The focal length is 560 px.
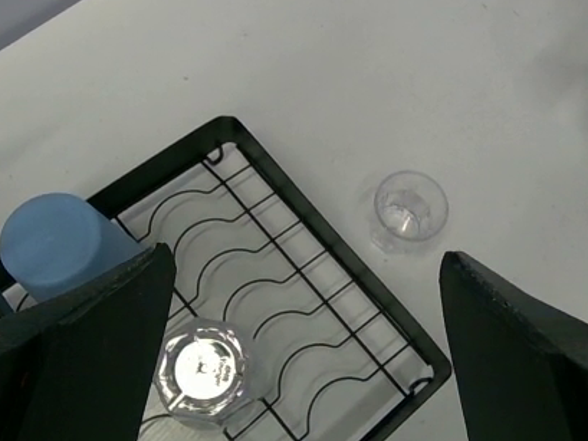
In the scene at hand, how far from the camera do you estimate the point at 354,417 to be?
47.0 centimetres

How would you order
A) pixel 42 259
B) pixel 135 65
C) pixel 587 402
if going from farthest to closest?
pixel 135 65, pixel 42 259, pixel 587 402

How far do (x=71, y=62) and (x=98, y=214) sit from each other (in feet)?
0.905

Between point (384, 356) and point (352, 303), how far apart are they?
5.2cm

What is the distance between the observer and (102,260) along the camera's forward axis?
36.4 cm

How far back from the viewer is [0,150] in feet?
1.755

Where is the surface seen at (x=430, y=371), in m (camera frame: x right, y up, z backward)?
(0.119, -0.130, -0.487)

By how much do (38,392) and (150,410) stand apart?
0.396 metres

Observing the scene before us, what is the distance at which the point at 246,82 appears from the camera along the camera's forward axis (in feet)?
1.885

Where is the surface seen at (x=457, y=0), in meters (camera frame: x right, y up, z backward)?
(0.190, 0.254, -0.628)

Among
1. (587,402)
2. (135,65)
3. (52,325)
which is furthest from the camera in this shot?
(135,65)

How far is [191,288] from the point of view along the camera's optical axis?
19.22 inches

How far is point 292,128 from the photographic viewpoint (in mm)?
560

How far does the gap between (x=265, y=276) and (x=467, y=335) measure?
0.382 metres

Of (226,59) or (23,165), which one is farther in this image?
(226,59)

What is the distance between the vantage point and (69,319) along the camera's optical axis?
0.097 m

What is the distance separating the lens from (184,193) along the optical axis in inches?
20.28

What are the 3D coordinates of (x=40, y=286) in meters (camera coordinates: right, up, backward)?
(-0.151, -0.039, -0.346)

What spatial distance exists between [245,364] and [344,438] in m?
0.140

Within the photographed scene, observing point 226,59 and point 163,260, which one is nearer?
point 163,260

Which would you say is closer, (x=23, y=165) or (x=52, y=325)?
(x=52, y=325)

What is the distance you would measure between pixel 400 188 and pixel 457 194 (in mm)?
59

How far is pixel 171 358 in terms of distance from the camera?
371 mm
